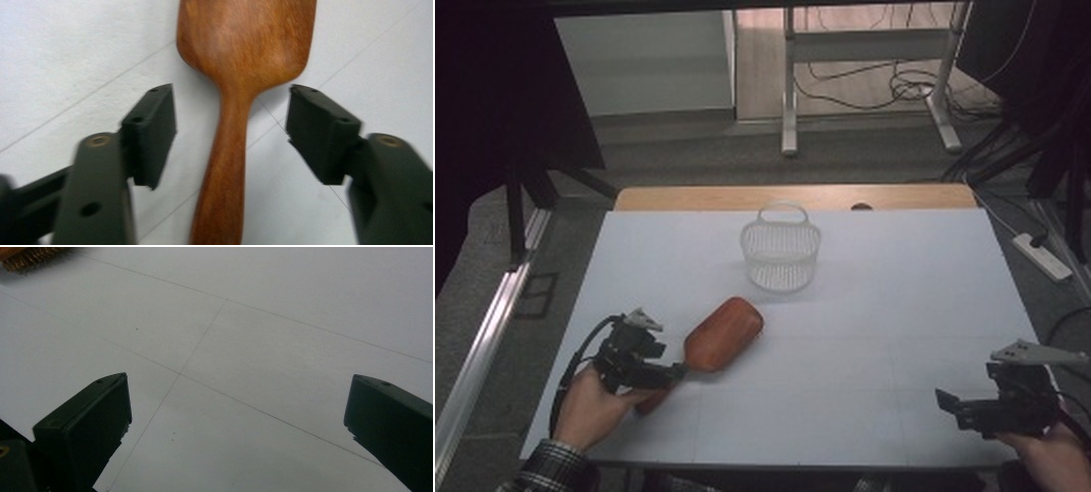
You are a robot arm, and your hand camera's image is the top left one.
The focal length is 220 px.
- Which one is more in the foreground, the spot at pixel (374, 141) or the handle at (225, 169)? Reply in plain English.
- Looks like the spot at pixel (374, 141).
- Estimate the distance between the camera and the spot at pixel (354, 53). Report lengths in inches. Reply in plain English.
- Close to 7.0 inches.
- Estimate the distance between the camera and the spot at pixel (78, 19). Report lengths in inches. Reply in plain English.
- Approximately 6.1 inches.
